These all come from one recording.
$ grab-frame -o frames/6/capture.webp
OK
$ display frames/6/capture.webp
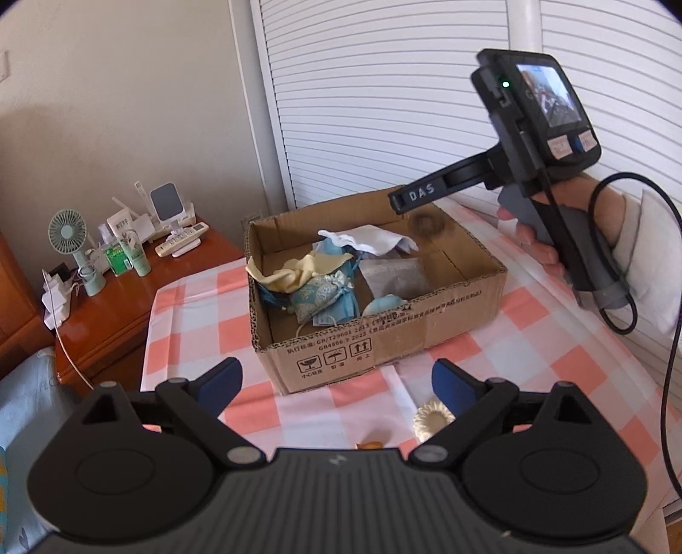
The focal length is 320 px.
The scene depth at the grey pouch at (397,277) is 0.353 m.
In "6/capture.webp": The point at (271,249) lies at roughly 0.474 m from the camera.
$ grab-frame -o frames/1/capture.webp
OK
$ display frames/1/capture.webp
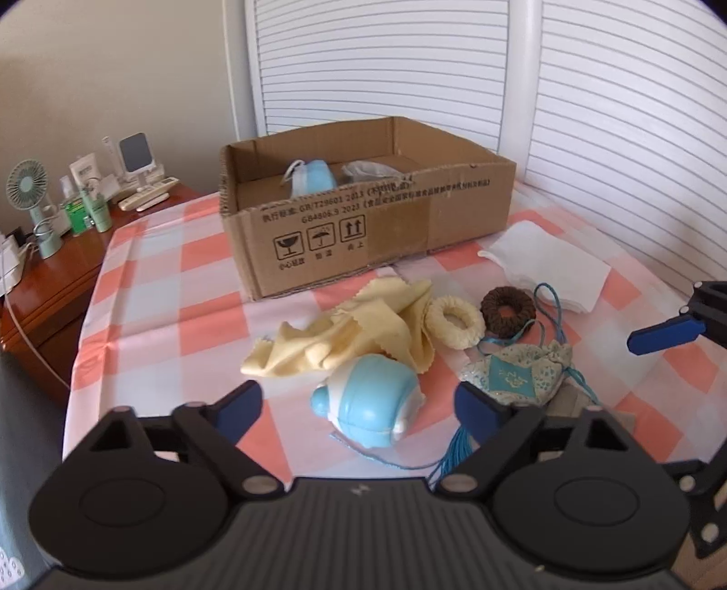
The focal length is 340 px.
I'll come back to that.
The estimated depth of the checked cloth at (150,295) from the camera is 0.270 m.
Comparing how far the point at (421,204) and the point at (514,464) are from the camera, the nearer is the point at (514,464).
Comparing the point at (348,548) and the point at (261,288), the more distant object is the point at (261,288).
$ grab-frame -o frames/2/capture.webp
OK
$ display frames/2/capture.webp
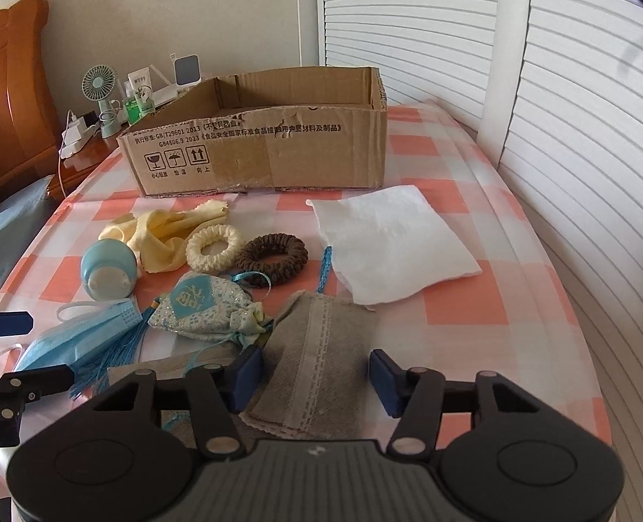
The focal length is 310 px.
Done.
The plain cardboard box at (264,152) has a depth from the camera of 0.256 m.
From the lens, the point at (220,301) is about 0.183 m away.
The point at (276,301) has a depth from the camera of 0.199 m.
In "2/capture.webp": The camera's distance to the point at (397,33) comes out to 0.517 m.
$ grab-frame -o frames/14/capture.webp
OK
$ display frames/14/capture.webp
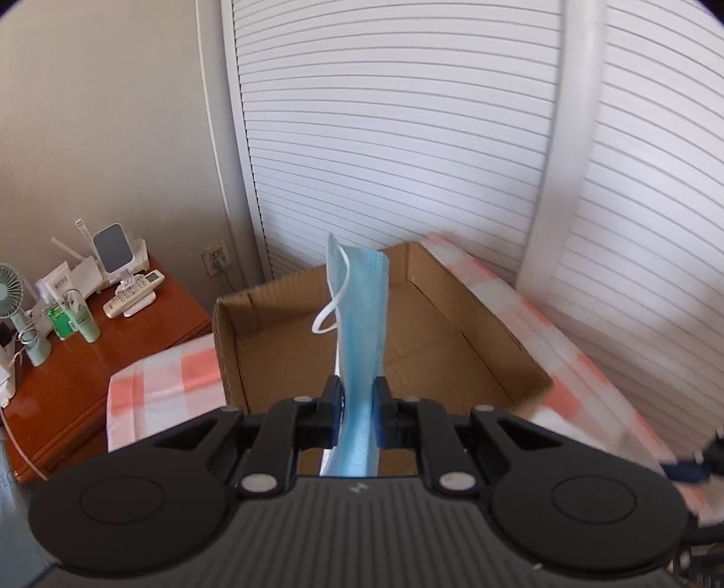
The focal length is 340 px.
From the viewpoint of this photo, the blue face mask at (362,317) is 0.151 m away.
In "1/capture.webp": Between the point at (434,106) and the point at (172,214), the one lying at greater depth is the point at (434,106).
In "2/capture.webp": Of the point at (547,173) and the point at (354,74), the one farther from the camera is the point at (354,74).
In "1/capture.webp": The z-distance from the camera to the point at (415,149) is 0.428 m.
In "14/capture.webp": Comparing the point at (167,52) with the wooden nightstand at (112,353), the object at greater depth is the point at (167,52).
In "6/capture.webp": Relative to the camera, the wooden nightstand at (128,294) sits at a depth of 0.572 m.
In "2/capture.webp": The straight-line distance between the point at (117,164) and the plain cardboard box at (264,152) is 0.286 m.
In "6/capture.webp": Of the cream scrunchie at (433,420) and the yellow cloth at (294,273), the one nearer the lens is the cream scrunchie.
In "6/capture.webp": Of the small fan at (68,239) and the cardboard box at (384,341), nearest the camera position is the cardboard box.
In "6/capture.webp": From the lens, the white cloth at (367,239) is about 0.409 m away.
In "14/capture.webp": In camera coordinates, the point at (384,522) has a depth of 0.050 m.
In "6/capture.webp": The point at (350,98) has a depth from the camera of 0.641 m.
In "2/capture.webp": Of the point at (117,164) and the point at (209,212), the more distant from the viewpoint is the point at (117,164).
